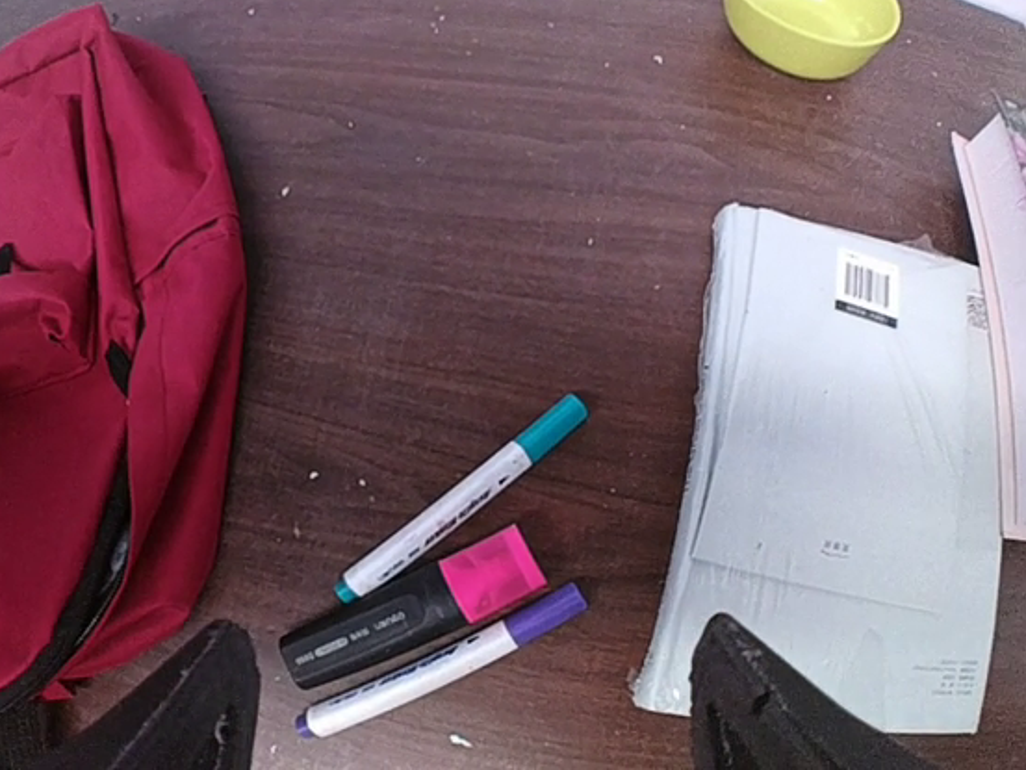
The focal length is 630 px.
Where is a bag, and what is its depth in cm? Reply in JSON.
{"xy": [52, 260], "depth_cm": 28.0}
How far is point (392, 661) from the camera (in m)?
0.218
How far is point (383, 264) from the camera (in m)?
0.294
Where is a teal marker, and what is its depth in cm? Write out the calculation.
Position in the image: (559, 422)
Endpoints: (340, 598), (582, 405)
Size in pixels = √((582 - 340)² + (598 - 405)²) = 310 px
True size ≈ 12.2 cm
Distance from the camera = focal length × true size / size in pixels = 630 × 12.2 / 310 = 24.8 cm
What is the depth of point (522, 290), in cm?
28.1
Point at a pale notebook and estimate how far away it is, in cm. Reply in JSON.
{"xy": [841, 520], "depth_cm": 20.3}
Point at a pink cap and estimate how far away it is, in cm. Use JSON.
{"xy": [490, 576], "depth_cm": 21.6}
